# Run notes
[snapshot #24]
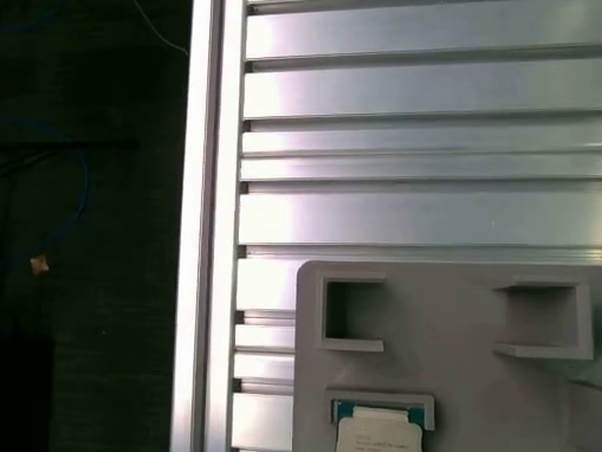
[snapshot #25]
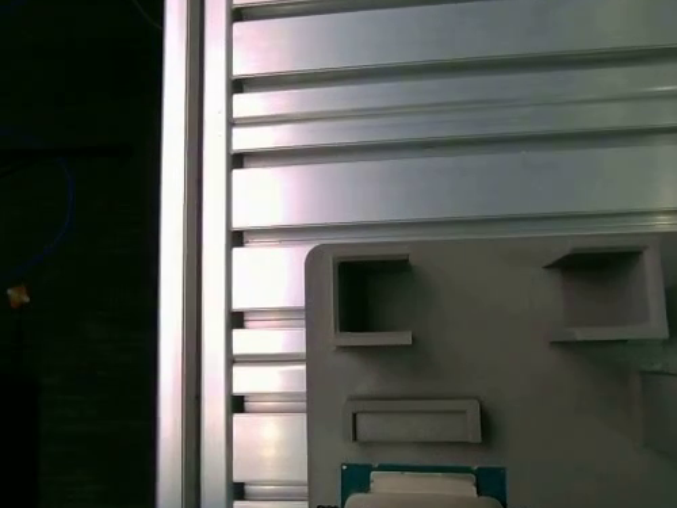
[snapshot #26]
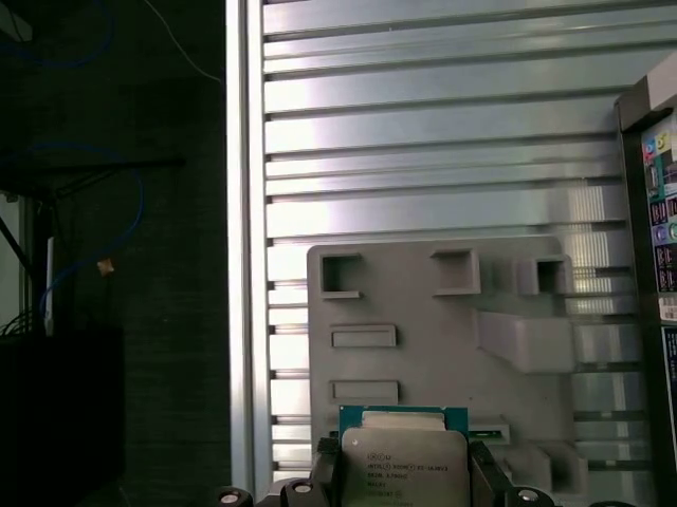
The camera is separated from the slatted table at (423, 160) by 38.1 cm.
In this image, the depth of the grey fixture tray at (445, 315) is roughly 35.7 cm.
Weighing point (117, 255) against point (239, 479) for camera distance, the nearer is point (239, 479).
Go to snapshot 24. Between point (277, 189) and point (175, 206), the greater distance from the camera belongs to point (175, 206).
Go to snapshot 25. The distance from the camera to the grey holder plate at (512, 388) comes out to 24.0 cm.
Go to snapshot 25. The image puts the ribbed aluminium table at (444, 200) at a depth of 25.3 cm.
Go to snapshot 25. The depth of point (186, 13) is 29.3 cm.
